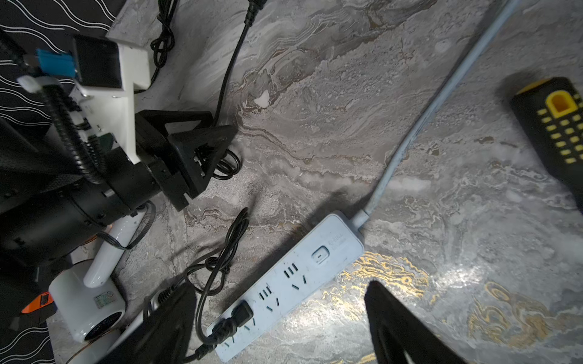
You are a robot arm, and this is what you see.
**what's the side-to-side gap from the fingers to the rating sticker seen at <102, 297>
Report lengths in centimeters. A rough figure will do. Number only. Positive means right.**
-31

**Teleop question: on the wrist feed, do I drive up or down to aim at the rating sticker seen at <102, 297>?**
down

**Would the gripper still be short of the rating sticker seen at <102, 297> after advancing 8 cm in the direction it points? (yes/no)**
Yes

